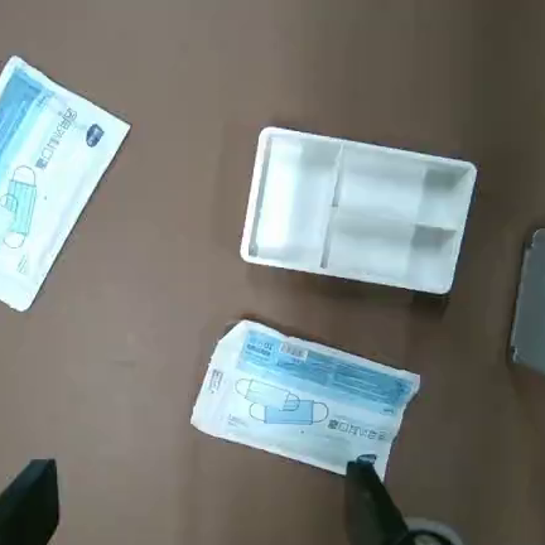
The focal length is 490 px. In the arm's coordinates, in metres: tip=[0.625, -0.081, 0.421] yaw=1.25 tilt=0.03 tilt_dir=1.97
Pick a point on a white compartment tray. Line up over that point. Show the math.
White compartment tray: at (345, 208)
Where the gripper would land: (222, 314)
Gap right in the image ~ 0.139 m
Gap up in the image ~ 0.120 m
Image right, in the arm's axes = (cos(yaw), sin(yaw)) = (cos(1.25), sin(1.25)) = (0.315, 0.949)
Image up, in the arm's axes = (-sin(yaw), cos(yaw)) = (-0.949, 0.315)
Move = gap right * image right + gap up * image up = 0.139 * (0.315, 0.949) + 0.120 * (-0.949, 0.315) = (-0.070, 0.170) m
Target = tip + move = (0.625, -0.081) + (-0.070, 0.170) = (0.555, 0.089) m
Length of the move = sqrt((-0.070)**2 + 0.170**2) = 0.184 m
Lined up before the move (within 0.02 m)? 0.184 >= 0.02, so no
